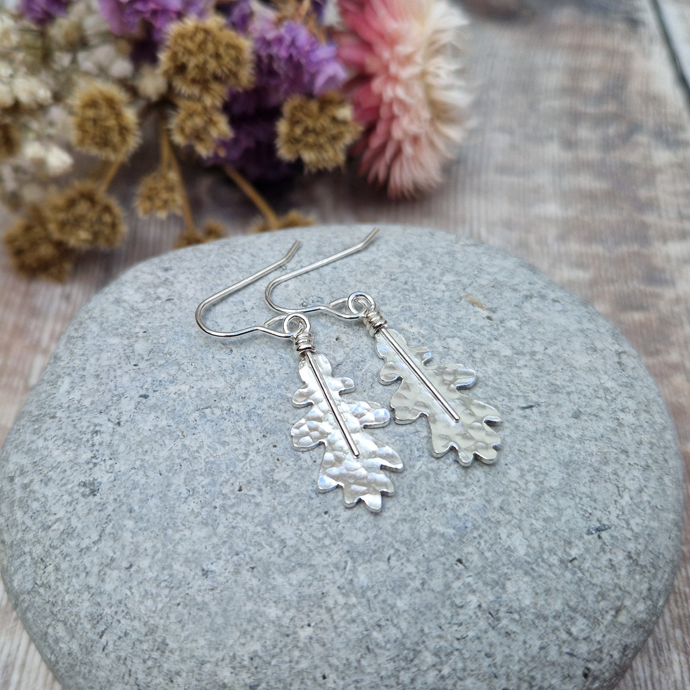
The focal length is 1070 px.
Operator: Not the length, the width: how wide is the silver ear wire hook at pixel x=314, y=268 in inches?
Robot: 0.4
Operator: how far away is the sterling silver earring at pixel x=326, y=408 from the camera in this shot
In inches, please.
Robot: 5.6
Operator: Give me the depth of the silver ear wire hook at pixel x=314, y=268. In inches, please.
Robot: 6.3
